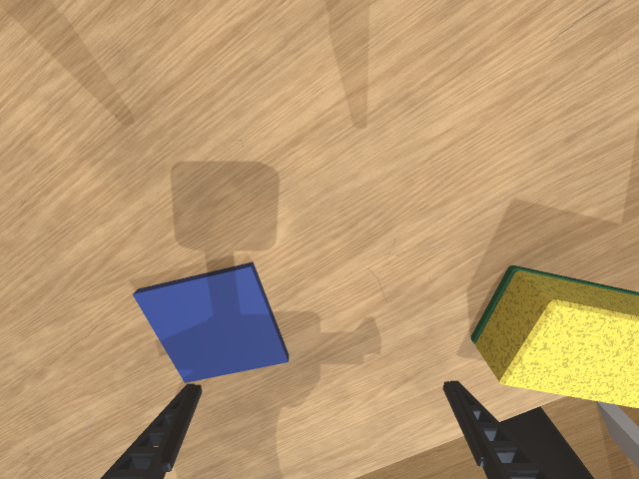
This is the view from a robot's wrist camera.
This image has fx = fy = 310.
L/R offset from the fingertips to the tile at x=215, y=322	Left: 67 millimetres
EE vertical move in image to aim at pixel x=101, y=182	Up
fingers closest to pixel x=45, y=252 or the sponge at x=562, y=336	The sponge at x=562, y=336
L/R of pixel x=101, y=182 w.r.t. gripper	Left
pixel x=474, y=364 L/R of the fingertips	Right
